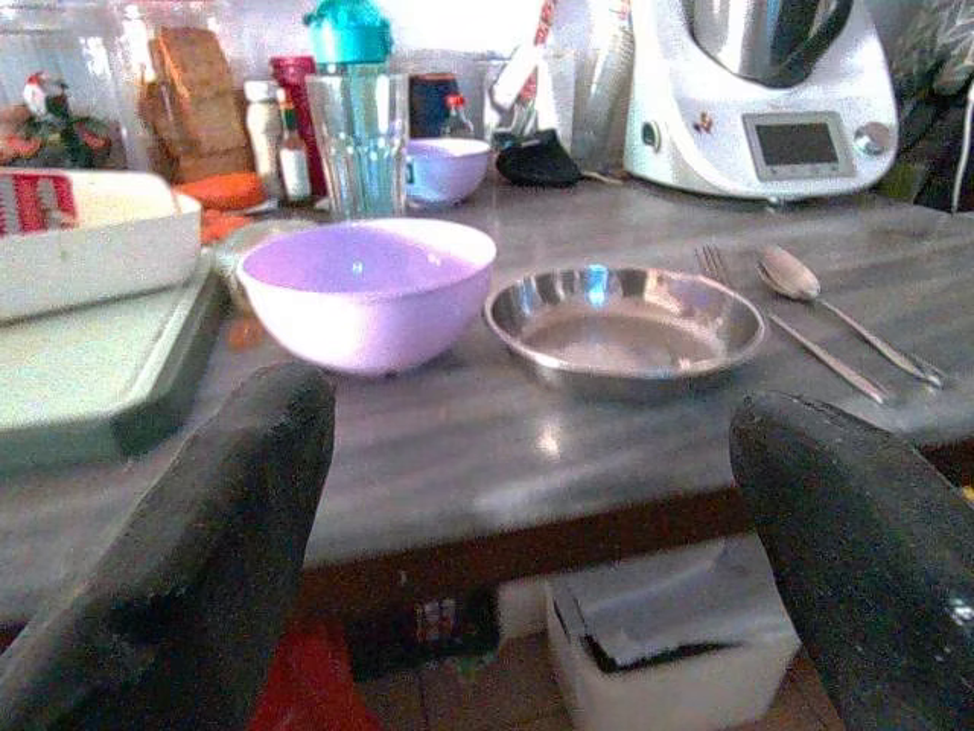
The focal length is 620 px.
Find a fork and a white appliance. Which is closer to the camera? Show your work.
Fork: at (708, 255), depth ≈ 54.3 cm
White appliance: at (719, 133), depth ≈ 68.1 cm
Compare the depths: 54.3 < 68.1
Answer: fork
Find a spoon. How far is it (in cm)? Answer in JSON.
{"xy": [783, 273], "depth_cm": 45.8}
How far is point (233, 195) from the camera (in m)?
0.695
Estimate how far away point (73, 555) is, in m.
0.237
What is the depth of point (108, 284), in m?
0.400
